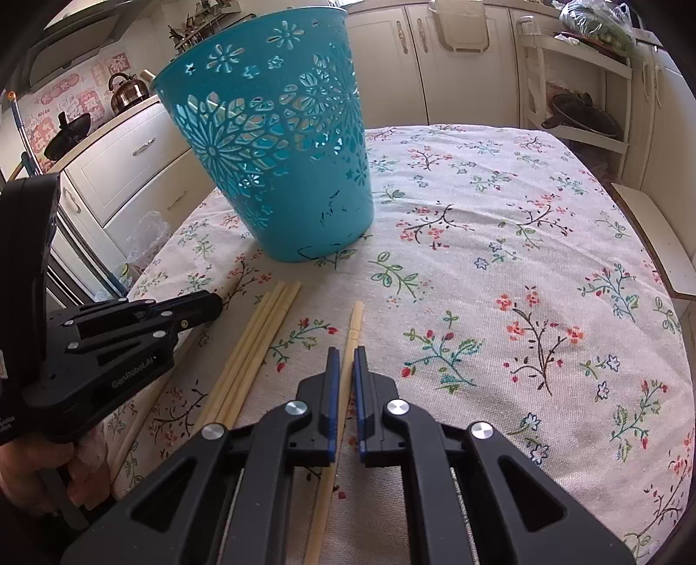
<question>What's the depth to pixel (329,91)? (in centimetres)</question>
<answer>Approximately 11.2 cm.</answer>
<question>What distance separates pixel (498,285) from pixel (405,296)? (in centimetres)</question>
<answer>Just about 5.6 cm.</answer>
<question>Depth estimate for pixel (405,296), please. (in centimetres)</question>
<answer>Pixel (405,296) sits about 15.0 cm away.</answer>
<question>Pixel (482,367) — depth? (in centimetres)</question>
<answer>The camera is 10.9 cm from pixel (482,367).</answer>
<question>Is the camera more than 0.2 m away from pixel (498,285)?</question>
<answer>No.</answer>
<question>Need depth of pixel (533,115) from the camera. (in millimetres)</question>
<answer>Around 574 mm.</answer>
